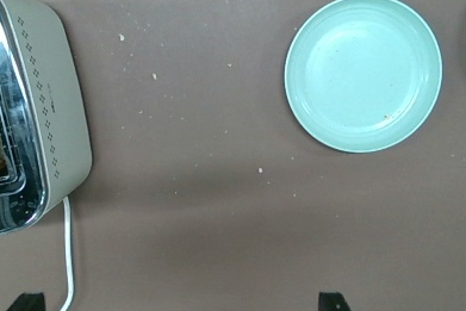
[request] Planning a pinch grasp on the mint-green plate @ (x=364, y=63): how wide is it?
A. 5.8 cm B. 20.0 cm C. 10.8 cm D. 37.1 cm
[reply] B
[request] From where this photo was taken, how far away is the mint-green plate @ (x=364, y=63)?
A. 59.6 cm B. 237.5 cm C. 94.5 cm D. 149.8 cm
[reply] A
